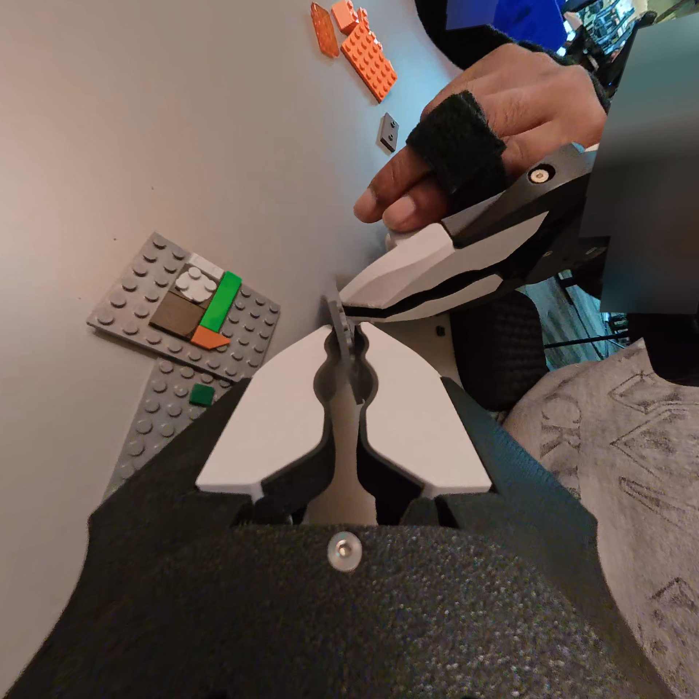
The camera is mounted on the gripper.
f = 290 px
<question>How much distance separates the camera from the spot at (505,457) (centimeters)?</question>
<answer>7 centimeters</answer>
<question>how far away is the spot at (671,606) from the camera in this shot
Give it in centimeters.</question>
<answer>15 centimeters</answer>
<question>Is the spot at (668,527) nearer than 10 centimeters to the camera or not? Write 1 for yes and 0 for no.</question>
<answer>0</answer>
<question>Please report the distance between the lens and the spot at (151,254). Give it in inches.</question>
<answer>5 inches</answer>
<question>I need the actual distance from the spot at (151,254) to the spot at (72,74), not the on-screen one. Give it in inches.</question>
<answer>3 inches</answer>
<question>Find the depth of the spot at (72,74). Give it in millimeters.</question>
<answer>121 millimeters</answer>
